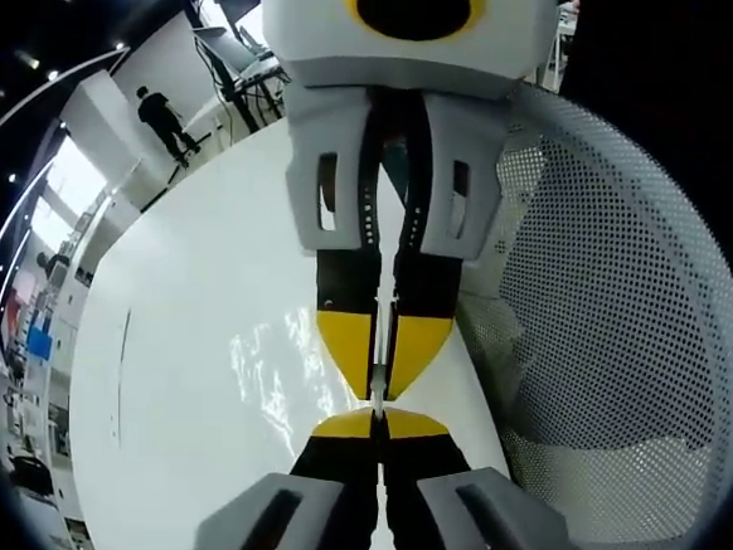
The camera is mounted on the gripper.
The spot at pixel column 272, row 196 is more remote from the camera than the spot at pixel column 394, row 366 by 29.3 cm.
